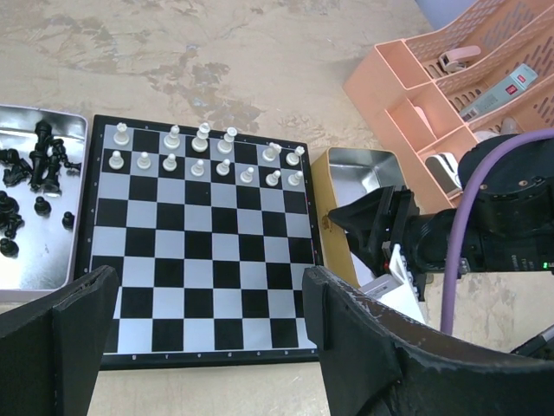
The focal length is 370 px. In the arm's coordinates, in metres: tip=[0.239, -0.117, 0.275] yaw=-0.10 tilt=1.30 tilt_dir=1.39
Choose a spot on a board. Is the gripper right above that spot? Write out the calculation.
Board: pixel (206, 238)
Where the gripper would land: (154, 344)
Error right in the picture: about 0.047 m
Error up in the picture: about 0.114 m
Picture right, in the arm's axes = (cos(yaw), sin(yaw)) = (cos(-0.10), sin(-0.10)) = (0.995, -0.100)
Picture up, in the arm's axes = (-sin(yaw), cos(yaw)) = (0.100, 0.995)
Move = error right * picture right + error up * picture up = 0.047 * (0.995, -0.100) + 0.114 * (0.100, 0.995) = (0.058, 0.109) m
Target = tip + move = (0.239, -0.117) + (0.058, 0.109) = (0.297, -0.008) m
Length of the move = sqrt(0.058^2 + 0.109^2) = 0.123 m
Lined up (within 0.02 m)? 0.123 >= 0.02, so no
